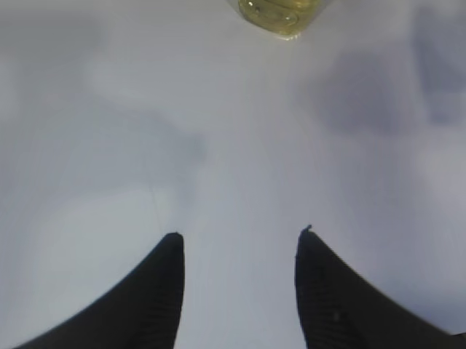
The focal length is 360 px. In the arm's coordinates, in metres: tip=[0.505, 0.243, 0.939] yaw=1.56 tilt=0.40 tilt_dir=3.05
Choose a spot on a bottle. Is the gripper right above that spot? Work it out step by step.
Bottle: at (285, 17)
Where the gripper would land: (229, 206)
Gap right in the image ≈ 0.042 m
Gap up in the image ≈ 0.149 m
Image right, in the arm's axes = (cos(yaw), sin(yaw)) = (cos(1.56), sin(1.56)) = (0.011, 1.000)
Image up, in the arm's axes = (-sin(yaw), cos(yaw)) = (-1.000, 0.011)
Move = gap right × image right + gap up × image up = 0.042 × (0.011, 1.000) + 0.149 × (-1.000, 0.011) = (-0.149, 0.044) m
Target = tip + move = (0.505, 0.243) + (-0.149, 0.044) = (0.356, 0.287) m
Distance to move = √((-0.149)² + 0.044²) = 0.155 m
Lined up (within 0.02 m)? 0.155 ≥ 0.02, so no
